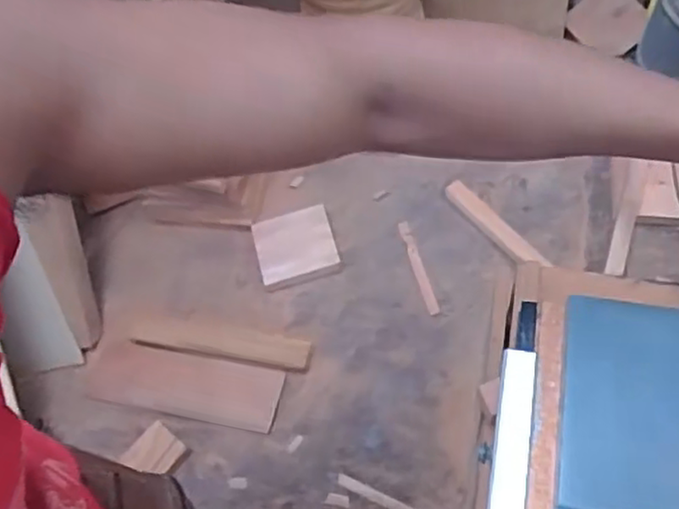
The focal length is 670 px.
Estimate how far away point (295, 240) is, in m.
1.54
